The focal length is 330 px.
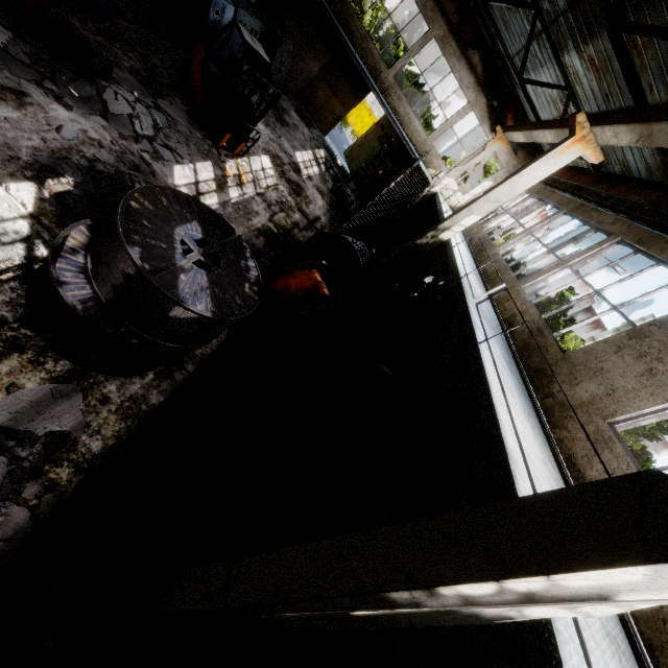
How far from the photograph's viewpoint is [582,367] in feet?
21.2

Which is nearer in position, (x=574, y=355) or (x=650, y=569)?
(x=650, y=569)

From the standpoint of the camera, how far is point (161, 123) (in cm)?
811

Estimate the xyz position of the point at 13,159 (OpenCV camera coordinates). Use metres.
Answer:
(-4.77, -2.60, 4.97)

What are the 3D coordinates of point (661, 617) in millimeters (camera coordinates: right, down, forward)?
(3385, 2931, 3455)

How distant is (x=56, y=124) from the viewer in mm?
5855

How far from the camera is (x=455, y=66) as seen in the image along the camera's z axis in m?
17.8

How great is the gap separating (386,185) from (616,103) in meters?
11.3

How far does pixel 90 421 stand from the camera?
420cm

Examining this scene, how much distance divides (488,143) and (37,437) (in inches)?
778

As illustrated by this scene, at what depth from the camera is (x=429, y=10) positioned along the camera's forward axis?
1702 cm

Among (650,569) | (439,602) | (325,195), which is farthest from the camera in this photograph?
(325,195)

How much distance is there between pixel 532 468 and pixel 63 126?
29.6 ft

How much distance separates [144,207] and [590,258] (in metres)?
10.8

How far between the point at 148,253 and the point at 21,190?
285cm

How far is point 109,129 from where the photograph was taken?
6.79 meters

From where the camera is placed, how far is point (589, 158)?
801 centimetres

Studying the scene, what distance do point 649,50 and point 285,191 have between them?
33.6ft

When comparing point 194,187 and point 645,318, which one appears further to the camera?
point 645,318

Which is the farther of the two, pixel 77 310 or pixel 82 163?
pixel 82 163

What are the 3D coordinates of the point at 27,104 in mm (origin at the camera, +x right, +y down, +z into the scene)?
(-5120, -3829, 5582)

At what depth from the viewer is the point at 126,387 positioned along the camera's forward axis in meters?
4.73

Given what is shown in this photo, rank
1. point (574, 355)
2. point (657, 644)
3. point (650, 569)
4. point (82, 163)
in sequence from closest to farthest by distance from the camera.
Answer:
1. point (650, 569)
2. point (657, 644)
3. point (82, 163)
4. point (574, 355)
